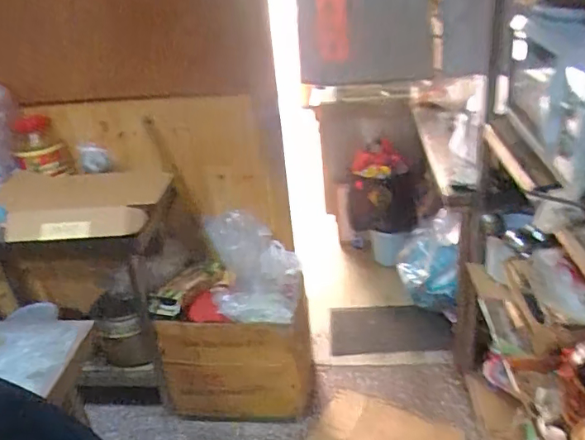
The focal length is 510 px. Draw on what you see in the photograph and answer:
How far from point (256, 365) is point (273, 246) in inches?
14.83

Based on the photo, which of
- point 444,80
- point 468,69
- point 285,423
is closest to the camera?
point 285,423

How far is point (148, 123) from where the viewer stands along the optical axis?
1621 millimetres

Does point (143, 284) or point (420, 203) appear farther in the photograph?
point (420, 203)

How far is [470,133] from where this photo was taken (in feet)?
5.811

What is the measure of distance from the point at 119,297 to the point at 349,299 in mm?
1296

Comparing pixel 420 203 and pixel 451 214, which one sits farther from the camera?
pixel 420 203

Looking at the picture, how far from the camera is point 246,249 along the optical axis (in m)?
1.584

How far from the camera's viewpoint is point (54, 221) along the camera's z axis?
145.5cm

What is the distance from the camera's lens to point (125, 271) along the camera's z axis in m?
1.587

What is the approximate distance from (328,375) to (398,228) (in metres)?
0.803

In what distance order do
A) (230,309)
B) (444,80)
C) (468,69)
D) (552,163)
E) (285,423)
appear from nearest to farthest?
(552,163)
(230,309)
(285,423)
(468,69)
(444,80)

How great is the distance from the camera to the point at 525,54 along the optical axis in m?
1.508

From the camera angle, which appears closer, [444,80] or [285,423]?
[285,423]

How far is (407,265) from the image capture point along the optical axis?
78.38 inches

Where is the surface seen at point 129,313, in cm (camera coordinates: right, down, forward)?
(-52.2, 30.0, 163.7)

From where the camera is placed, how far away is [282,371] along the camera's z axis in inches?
63.61

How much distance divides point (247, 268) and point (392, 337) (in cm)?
81.1

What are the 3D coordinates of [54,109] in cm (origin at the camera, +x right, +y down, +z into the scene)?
(-76.8, -35.5, 164.9)

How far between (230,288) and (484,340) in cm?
88.3

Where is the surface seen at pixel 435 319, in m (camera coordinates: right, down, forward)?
(0.555, 0.385, 1.980)

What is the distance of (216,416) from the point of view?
1.720m

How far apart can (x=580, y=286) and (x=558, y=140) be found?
1.370 feet
